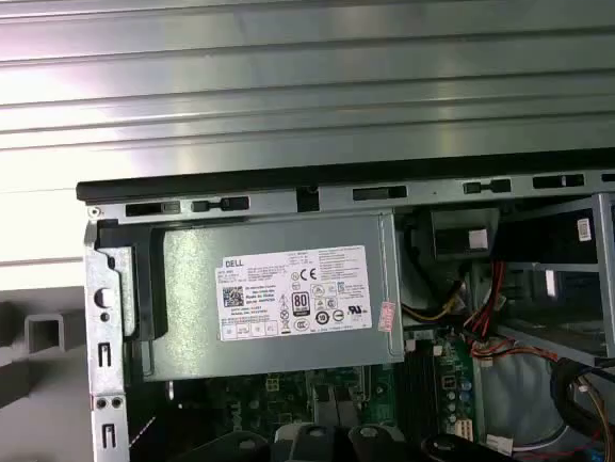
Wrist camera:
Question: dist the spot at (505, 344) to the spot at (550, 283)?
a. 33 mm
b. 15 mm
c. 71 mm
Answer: c

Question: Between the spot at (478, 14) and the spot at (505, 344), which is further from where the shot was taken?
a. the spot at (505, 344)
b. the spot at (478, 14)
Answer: b

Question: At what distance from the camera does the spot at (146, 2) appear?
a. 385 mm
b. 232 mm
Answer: a

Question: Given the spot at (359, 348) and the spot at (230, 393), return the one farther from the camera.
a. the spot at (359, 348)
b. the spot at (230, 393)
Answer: b

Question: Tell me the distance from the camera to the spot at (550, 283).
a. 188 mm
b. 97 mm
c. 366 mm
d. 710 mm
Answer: c

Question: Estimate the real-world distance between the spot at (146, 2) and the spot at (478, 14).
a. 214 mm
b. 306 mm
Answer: b

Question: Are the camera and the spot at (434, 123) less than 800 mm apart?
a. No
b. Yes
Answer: b

